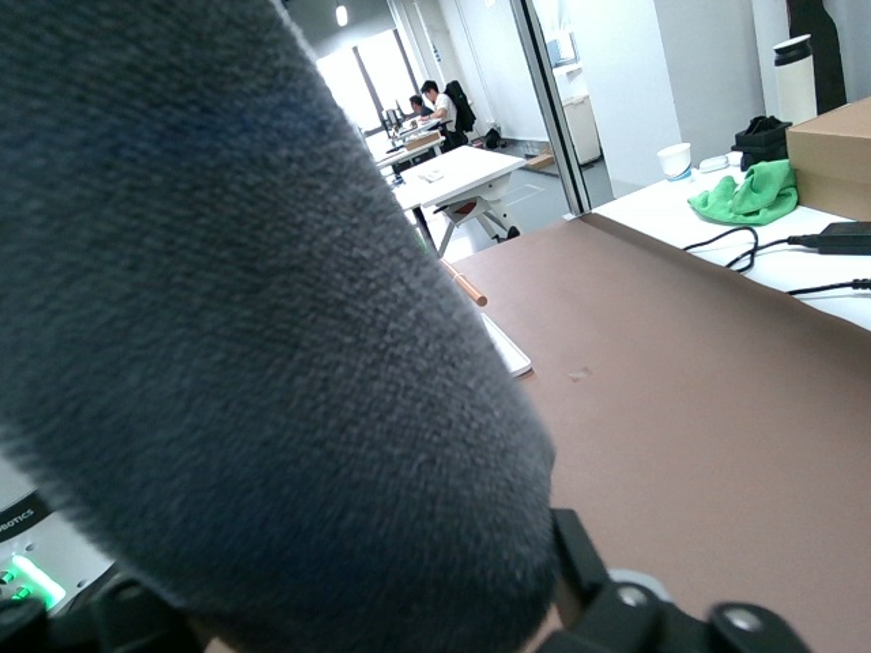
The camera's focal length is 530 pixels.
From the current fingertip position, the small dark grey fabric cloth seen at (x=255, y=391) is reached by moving 0.02 m to the left, 0.06 m up and 0.07 m back.
